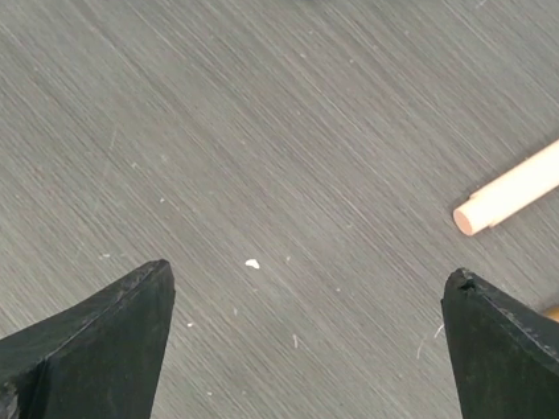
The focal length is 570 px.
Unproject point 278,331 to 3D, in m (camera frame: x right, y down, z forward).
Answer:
(0.000, 0.089, 0.420)

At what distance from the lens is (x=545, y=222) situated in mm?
473

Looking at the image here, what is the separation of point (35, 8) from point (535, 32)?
44.3 centimetres

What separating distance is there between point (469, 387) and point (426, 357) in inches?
12.72

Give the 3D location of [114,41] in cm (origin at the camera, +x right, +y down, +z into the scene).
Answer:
(-13.1, -13.5, 46.6)

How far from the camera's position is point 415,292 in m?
0.442

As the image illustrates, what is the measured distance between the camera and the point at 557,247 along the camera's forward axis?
469 mm

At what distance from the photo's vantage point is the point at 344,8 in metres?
0.505

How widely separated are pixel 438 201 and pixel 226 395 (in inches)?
8.89

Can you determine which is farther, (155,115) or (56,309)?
(155,115)

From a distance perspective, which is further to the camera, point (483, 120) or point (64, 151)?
point (483, 120)

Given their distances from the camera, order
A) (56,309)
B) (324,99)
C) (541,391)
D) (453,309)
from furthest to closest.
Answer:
(324,99) → (56,309) → (453,309) → (541,391)

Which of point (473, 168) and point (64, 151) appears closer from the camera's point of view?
point (64, 151)

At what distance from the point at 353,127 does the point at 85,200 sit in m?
0.217

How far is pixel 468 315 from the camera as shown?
0.399 ft

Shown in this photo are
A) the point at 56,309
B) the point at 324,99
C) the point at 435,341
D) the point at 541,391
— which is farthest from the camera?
the point at 324,99

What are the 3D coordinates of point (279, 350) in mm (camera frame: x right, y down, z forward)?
(1, 103, 416)

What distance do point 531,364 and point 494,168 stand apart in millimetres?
427

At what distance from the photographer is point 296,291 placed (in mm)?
430

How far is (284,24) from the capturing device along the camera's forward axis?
492 millimetres

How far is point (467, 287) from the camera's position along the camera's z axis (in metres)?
0.125

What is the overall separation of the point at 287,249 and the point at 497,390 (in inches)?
13.26

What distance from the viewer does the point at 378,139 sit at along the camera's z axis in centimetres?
47.4
